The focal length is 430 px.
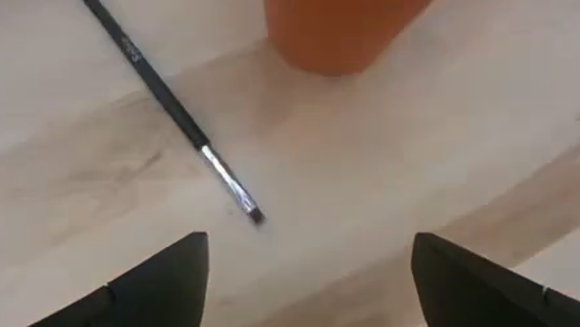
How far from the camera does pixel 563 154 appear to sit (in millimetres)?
189

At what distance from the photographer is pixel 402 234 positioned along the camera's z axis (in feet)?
0.559

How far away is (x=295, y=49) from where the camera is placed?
0.547ft

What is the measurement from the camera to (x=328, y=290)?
161 mm

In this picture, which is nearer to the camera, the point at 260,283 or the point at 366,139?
the point at 260,283

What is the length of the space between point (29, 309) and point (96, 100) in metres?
0.081

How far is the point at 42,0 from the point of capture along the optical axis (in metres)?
0.176

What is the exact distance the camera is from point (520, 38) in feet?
0.664

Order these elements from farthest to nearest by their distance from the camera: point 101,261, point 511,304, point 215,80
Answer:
point 215,80 → point 101,261 → point 511,304

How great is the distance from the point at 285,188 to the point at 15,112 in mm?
110

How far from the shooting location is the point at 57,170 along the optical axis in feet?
0.523

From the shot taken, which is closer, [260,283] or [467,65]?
[260,283]

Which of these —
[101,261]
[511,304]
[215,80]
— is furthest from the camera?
[215,80]

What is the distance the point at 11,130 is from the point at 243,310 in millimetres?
113

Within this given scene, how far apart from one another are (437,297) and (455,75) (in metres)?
0.127

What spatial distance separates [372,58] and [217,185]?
8.1 centimetres

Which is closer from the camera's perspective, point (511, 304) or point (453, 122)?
point (511, 304)

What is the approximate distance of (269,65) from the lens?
0.182m

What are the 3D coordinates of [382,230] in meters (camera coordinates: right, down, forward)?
(0.037, 0.027, 0.170)

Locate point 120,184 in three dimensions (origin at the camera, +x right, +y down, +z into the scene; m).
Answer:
(-0.065, 0.008, 0.161)

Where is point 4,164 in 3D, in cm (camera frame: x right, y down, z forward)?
(-10.8, 0.0, 15.7)

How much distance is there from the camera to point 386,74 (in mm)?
188

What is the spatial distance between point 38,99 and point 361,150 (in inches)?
5.16
